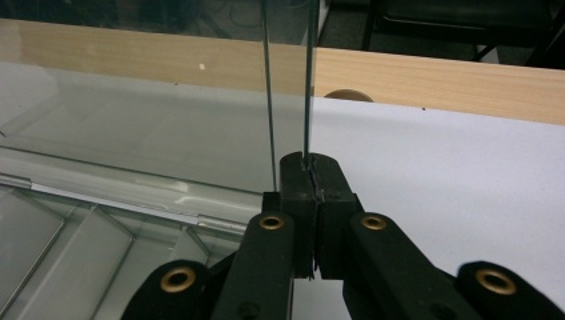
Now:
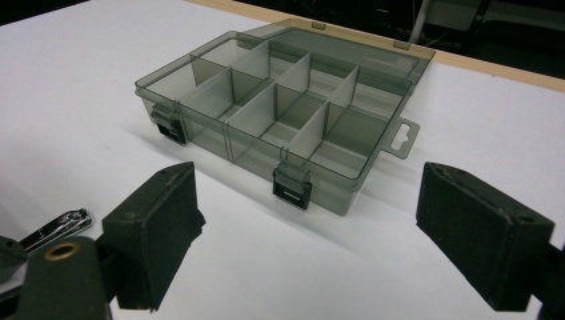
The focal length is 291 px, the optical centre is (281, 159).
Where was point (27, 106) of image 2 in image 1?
out of view
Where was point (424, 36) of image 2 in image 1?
out of view
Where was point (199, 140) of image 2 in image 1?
out of view
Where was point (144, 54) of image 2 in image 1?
out of view
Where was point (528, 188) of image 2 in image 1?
out of view
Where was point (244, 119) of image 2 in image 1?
out of view
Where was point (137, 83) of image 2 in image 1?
out of view
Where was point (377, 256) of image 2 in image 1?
out of view
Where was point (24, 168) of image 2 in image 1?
out of view
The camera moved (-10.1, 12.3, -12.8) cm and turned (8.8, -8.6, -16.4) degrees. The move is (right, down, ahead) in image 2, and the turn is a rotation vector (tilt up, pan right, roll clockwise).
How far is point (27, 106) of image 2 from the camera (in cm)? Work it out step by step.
In image 1: out of view, so can't triangulate
Estimated depth ≈ 28.2 cm
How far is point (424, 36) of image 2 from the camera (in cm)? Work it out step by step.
In image 1: out of view, so can't triangulate
Estimated depth ≈ 169.5 cm
